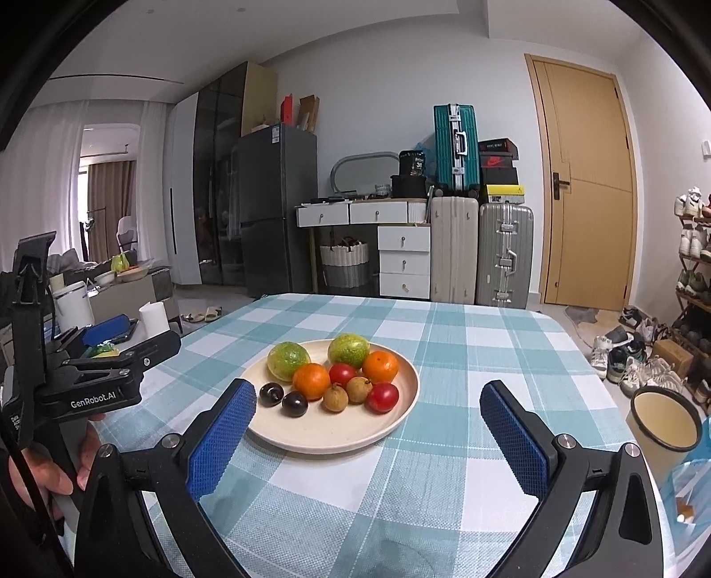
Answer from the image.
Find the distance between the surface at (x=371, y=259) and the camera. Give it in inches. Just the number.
78.4
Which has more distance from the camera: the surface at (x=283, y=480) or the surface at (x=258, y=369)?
surface at (x=258, y=369)
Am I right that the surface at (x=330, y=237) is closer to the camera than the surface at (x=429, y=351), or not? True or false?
false
